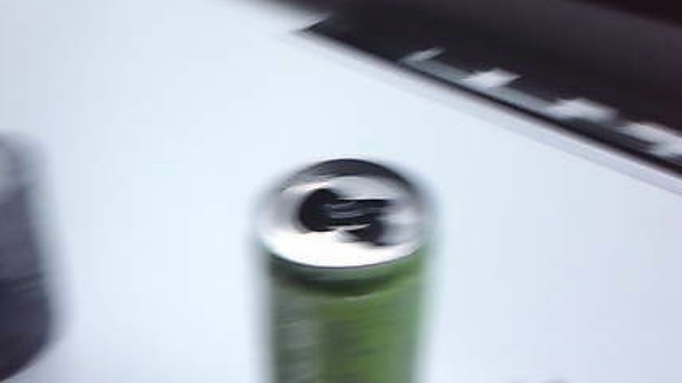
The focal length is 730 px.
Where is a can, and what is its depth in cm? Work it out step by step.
Position in the image: (341, 226)
Edge pixels: (272, 335), (417, 335)
Size in the image = 417 − 272 = 145 px
True size ≈ 4.6 cm
Depth = focal length × true size / size in the image = 730 × 4.6 / 145 = 23.2 cm
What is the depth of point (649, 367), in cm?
34.4
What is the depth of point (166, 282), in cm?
41.1
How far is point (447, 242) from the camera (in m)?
0.426
